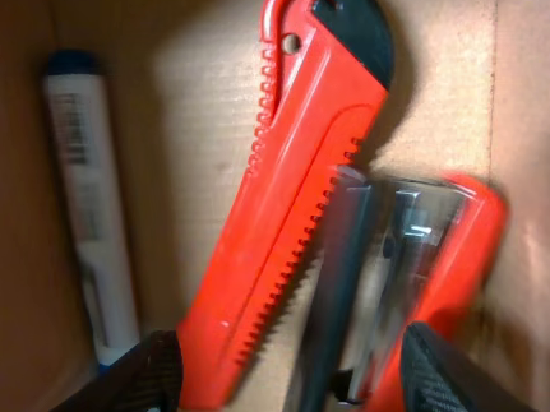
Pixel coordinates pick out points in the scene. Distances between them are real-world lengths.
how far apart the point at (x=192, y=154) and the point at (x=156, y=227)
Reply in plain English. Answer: It's about 2.9 cm.
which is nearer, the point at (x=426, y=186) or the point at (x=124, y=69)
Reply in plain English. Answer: The point at (x=426, y=186), by the look of it.
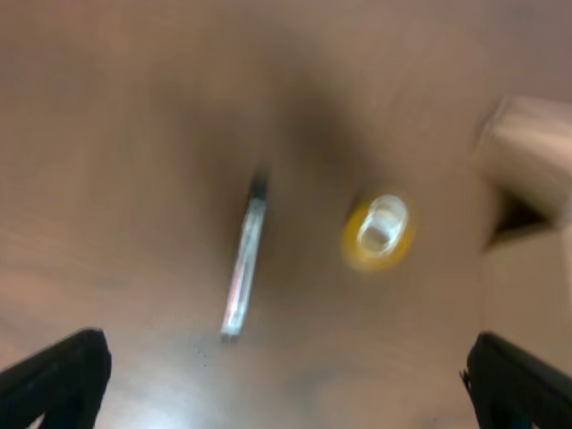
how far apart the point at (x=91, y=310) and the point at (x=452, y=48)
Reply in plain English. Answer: It's about 41.5 cm.
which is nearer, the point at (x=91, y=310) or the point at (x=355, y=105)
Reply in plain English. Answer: The point at (x=91, y=310), by the look of it.
